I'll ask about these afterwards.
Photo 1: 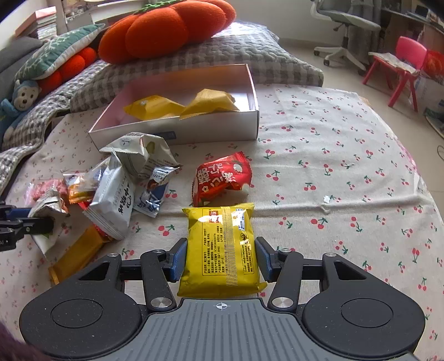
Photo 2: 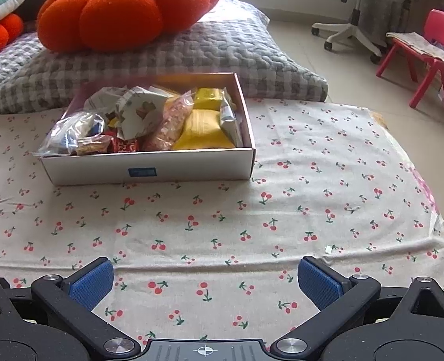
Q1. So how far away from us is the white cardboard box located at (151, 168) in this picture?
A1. Roughly 0.321 m

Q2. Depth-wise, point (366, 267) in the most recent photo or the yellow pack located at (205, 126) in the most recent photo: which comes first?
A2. Point (366, 267) in the most recent photo

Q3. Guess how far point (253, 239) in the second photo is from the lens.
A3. Roughly 0.290 m

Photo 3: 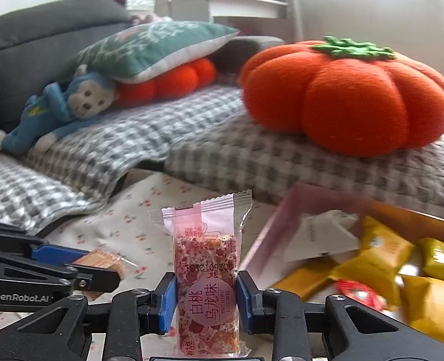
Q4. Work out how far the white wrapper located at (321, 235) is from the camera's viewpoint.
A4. Roughly 0.283 m

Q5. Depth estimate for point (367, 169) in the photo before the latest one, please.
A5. Roughly 0.372 m

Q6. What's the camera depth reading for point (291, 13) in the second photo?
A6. Roughly 1.991 m

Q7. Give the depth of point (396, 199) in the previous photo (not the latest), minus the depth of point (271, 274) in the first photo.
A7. 0.243 m

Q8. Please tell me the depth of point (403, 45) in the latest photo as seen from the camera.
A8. Roughly 1.564 m

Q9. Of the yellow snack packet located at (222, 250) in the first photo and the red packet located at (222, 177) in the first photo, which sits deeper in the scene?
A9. The red packet

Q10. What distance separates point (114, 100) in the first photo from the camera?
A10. Roughly 0.323 m

